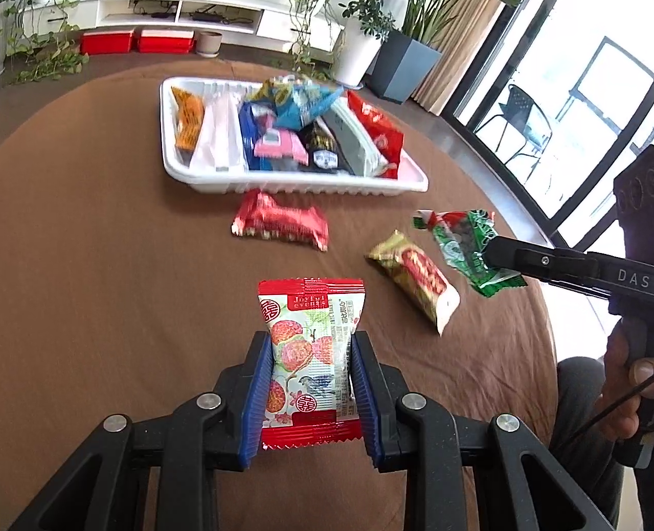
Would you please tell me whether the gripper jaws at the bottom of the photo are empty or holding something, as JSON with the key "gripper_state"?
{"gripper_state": "holding something"}

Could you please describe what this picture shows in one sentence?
A gripper holds a packet over a round table covered in brown cloth, with other snack packets scattered nearby and in a white tray, while a second gripper reaches in from the right.

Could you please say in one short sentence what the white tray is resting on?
The white tray is on the round table covered with brown cloth.

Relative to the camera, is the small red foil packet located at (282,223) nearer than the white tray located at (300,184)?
Yes

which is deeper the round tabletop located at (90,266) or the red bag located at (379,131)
The red bag

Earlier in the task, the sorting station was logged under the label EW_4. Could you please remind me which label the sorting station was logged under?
EW_4

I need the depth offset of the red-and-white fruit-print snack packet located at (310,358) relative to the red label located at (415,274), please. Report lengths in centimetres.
-13.0cm

